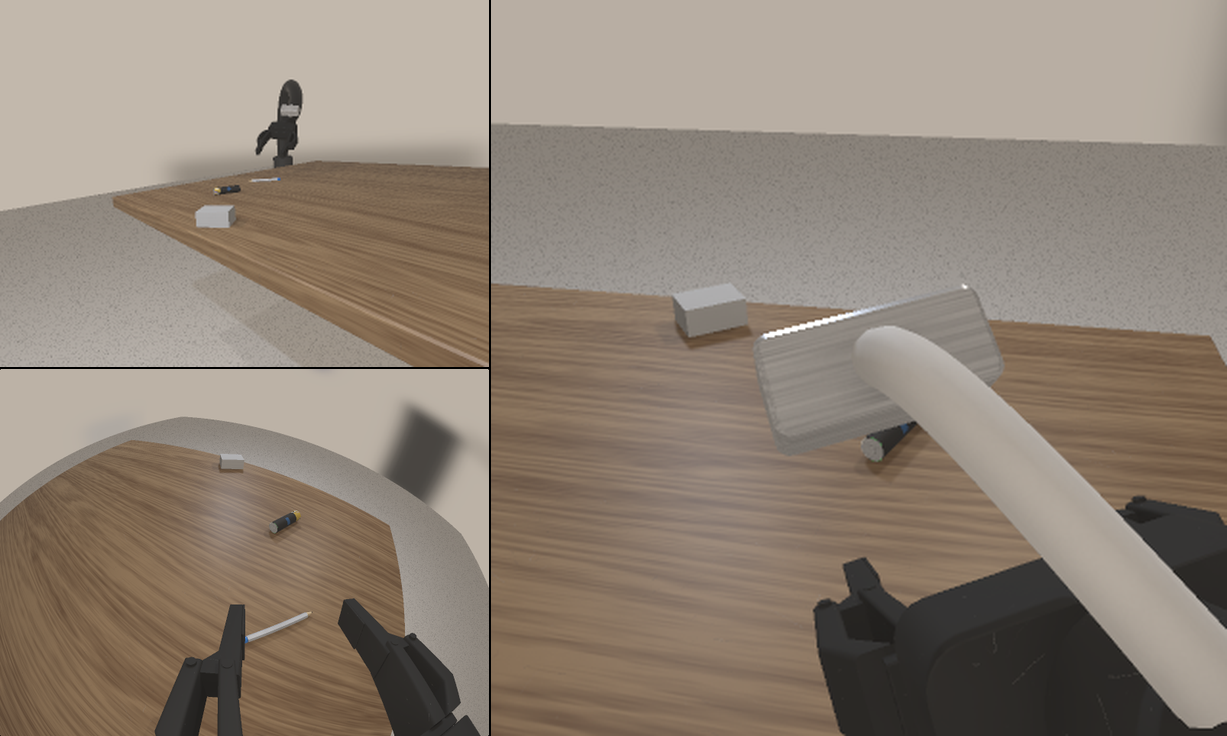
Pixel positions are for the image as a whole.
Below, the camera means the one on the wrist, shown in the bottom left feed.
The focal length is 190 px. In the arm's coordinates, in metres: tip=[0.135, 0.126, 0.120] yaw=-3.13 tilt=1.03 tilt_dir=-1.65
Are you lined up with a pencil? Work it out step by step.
Pencil: at (276, 626)
Going straight down, the gripper lands at: (268, 645)
Error right in the picture ≈ 0.008 m
Error up in the picture ≈ 0.018 m
Picture right, in the arm's axes = (cos(yaw), sin(yaw)) = (cos(-3.13), sin(-3.13)) = (-1.000, -0.012)
Picture up, in the arm's axes = (-sin(yaw), cos(yaw)) = (0.012, -1.000)
Move = error right · picture right + error up · picture up = 0.008 · (-1.000, -0.012) + 0.018 · (0.012, -1.000) = (-0.008, -0.018) m
Target = tip + move = (0.135, 0.126) + (-0.008, -0.018) = (0.127, 0.108) m
Distance to move = √((-0.008)² + (-0.018)²) = 0.01970 m
Lined up (within 0.02 m)? 0.01970 < 0.02, so yes
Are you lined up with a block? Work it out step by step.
Block: at (231, 462)
Going straight down, the gripper lands at: (268, 645)
Error right in the picture ≈ -0.061 m
Error up in the picture ≈ 0.401 m
Picture right, in the arm's axes = (cos(yaw), sin(yaw)) = (cos(-3.13), sin(-3.13)) = (-1.000, -0.012)
Picture up, in the arm's axes = (-sin(yaw), cos(yaw)) = (0.012, -1.000)
Move = error right · picture right + error up · picture up = -0.061 · (-1.000, -0.012) + 0.401 · (0.012, -1.000) = (0.066, -0.400) m
Target = tip + move = (0.135, 0.126) + (0.066, -0.400) = (0.201, -0.274) m
Distance to move = √(0.066² + (-0.400)²) = 0.405 m
Lined up (within 0.02 m)? 0.405 ≥ 0.02, so no
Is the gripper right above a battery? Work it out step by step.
Battery: at (284, 521)
Going straight down, the gripper lands at: (268, 645)
Error right in the picture ≈ 0.035 m
Error up in the picture ≈ 0.183 m
Picture right, in the arm's axes = (cos(yaw), sin(yaw)) = (cos(-3.13), sin(-3.13)) = (-1.000, -0.012)
Picture up, in the arm's axes = (-sin(yaw), cos(yaw)) = (0.012, -1.000)
Move = error right · picture right + error up · picture up = 0.035 · (-1.000, -0.012) + 0.183 · (0.012, -1.000) = (-0.033, -0.183) m
Target = tip + move = (0.135, 0.126) + (-0.033, -0.183) = (0.102, -0.057) m
Distance to move = √((-0.033)² + (-0.183)²) = 0.186 m
Lined up (within 0.02 m)? 0.186 ≥ 0.02, so no
